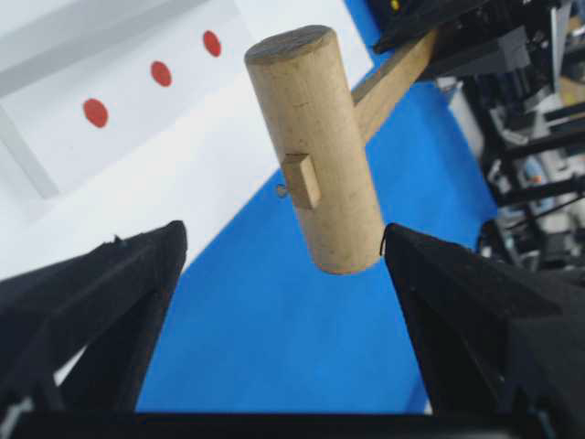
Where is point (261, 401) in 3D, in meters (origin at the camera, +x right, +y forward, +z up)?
(-0.016, 0.421, -0.134)

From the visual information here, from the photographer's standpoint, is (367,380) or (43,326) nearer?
(43,326)

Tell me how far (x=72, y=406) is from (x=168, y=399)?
0.248 m

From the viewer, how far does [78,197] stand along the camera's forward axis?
33.5 cm

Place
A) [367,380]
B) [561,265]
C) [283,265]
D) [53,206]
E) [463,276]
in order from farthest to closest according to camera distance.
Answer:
[561,265], [367,380], [283,265], [53,206], [463,276]

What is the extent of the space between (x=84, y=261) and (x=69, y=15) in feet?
0.919

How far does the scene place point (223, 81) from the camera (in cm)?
42.6

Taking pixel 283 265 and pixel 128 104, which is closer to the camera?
pixel 128 104

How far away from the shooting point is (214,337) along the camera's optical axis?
39.8 cm

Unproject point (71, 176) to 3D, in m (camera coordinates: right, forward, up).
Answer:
(-0.114, 0.315, 0.022)

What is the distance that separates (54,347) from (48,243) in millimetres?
241

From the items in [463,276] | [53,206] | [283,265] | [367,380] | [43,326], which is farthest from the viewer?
[367,380]

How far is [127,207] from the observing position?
14.16 inches

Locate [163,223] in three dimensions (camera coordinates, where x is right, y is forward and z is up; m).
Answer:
(-0.078, 0.379, -0.004)

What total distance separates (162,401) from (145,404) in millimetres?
12

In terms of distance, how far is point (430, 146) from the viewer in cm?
74.3

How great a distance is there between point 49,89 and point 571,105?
3088 mm

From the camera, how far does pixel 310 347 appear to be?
0.477m

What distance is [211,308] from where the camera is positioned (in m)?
0.401

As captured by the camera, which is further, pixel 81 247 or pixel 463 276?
pixel 81 247

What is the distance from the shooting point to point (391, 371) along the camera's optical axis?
0.567 metres

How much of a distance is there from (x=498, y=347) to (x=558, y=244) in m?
0.994

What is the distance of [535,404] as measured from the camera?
0.285ft
